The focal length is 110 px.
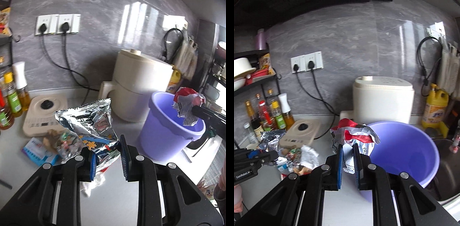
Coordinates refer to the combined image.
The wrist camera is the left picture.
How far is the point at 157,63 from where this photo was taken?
288mm

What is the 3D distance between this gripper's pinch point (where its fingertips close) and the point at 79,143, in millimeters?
137

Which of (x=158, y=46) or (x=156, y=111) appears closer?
(x=156, y=111)

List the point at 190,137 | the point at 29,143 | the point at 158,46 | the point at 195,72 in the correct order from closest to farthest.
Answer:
1. the point at 190,137
2. the point at 29,143
3. the point at 158,46
4. the point at 195,72

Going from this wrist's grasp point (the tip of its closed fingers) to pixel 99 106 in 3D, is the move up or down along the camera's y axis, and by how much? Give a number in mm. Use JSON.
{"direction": "up", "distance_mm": 41}

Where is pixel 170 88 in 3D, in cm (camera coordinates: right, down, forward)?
(38.3, -16.1, 62.4)

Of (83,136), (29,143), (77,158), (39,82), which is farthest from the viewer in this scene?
(39,82)

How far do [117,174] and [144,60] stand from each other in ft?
1.095

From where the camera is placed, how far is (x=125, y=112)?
0.402 meters

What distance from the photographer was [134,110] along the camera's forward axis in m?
0.387

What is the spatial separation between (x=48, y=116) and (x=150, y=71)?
370 mm

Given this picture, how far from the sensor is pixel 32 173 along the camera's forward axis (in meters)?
0.189

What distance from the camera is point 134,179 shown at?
6.9cm

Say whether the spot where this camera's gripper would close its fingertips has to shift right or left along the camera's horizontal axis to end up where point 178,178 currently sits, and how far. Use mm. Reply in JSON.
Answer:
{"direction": "right", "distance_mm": 52}

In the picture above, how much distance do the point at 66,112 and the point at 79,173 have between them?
7.2cm

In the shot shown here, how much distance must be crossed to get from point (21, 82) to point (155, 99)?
0.488 metres

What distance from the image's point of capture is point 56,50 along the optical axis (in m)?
0.335

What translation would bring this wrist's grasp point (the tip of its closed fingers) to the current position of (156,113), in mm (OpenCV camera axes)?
(108, -32, 105)

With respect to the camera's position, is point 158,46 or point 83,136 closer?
point 83,136

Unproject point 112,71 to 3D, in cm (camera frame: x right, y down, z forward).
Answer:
(-0.2, -20.3, 50.3)

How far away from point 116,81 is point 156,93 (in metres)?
0.155

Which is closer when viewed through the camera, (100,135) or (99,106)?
(100,135)

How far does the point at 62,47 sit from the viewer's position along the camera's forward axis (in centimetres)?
33.6

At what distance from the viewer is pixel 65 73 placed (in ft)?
1.360

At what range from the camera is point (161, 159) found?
29.5cm

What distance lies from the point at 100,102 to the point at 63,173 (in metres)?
0.097

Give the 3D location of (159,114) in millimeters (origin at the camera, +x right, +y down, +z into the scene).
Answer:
(106, 3, 228)
